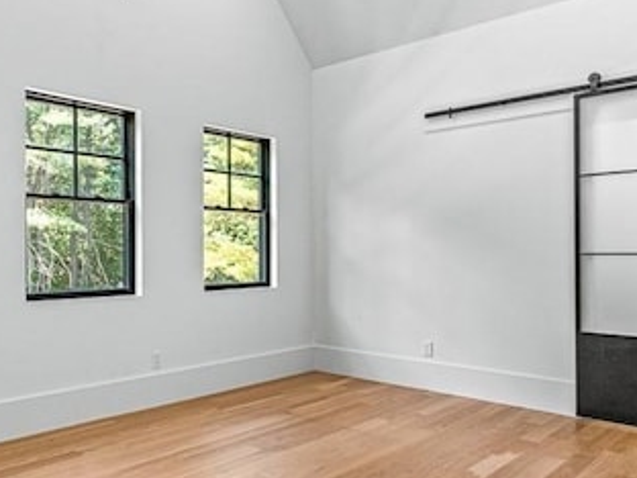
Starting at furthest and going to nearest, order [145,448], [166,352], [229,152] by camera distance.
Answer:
[229,152]
[166,352]
[145,448]

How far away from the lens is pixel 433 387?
17.1 feet

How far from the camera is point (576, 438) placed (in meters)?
4.08

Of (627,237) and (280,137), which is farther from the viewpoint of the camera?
(280,137)

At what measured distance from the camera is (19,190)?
3512 millimetres

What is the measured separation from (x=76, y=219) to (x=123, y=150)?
2.19ft

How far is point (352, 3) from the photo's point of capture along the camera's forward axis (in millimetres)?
5416

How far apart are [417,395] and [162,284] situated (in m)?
2.22

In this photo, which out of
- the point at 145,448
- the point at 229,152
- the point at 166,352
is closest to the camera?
the point at 145,448

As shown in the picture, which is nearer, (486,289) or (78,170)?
(78,170)

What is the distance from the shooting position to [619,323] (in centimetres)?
454

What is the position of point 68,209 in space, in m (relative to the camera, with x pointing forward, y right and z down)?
(3.93, -1.71, -0.21)

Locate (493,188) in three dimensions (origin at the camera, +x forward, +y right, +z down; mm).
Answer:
(5032, 1282, -374)

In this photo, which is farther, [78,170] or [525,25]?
[525,25]

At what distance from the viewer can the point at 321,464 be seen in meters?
3.30

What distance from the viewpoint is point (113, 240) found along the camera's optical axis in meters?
4.24

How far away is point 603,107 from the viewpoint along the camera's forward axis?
461 cm

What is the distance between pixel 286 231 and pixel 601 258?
2480 millimetres

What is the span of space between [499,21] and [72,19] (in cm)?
319

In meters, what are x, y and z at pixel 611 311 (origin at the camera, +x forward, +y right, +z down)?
(4.57, 1.92, 0.50)

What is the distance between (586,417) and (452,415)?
2.88ft

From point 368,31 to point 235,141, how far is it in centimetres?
149

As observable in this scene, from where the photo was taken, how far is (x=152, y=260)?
173 inches
